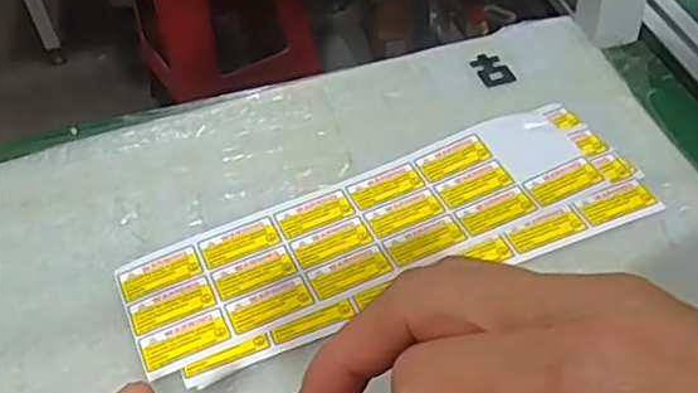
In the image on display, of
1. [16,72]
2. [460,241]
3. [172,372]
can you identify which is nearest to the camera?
[172,372]

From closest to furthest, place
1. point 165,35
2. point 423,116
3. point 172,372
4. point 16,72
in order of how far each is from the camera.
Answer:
1. point 172,372
2. point 423,116
3. point 165,35
4. point 16,72

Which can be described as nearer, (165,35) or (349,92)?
(349,92)

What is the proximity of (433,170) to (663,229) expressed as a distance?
0.493ft

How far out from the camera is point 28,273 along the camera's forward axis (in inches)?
18.71

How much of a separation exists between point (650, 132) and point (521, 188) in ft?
0.36

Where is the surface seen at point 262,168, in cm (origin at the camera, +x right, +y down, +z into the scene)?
(-6.1, -2.0, 52.7)

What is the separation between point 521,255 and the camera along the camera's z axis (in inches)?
17.81

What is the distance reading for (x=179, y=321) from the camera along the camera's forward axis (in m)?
0.43

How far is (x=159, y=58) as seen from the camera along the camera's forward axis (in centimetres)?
164.0

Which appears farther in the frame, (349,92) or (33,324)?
(349,92)

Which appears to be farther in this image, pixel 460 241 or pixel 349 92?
pixel 349 92

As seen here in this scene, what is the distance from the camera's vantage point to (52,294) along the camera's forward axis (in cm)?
46.2

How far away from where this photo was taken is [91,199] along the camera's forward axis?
516mm

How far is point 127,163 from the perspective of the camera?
0.54 m

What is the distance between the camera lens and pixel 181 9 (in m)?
1.54

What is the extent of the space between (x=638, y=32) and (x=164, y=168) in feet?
1.28

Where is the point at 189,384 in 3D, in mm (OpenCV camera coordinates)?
(-87, 103, 407)

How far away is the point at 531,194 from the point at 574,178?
0.03 meters

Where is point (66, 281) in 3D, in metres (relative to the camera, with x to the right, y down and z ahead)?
(-0.177, 0.053, 0.467)

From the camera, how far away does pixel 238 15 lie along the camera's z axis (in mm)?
1923

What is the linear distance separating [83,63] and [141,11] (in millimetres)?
436

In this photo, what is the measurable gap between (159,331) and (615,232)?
28.1 cm
